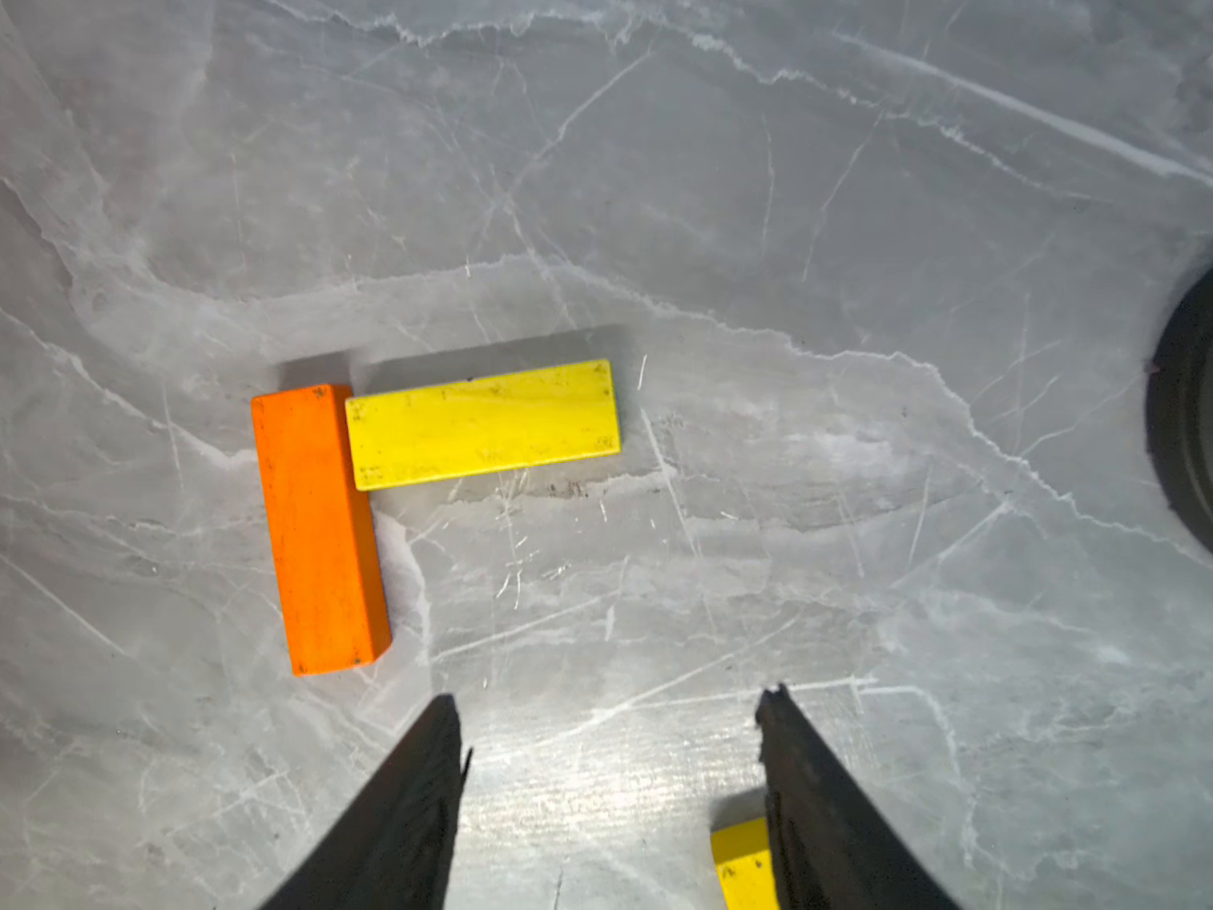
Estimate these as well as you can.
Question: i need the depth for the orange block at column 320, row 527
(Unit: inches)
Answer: about 7 in

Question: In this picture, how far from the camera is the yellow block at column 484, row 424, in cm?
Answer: about 18 cm

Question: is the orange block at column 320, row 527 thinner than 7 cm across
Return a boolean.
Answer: true

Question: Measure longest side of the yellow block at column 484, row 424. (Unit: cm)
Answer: about 9 cm

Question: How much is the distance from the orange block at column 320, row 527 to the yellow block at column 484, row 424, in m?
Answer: about 0.06 m

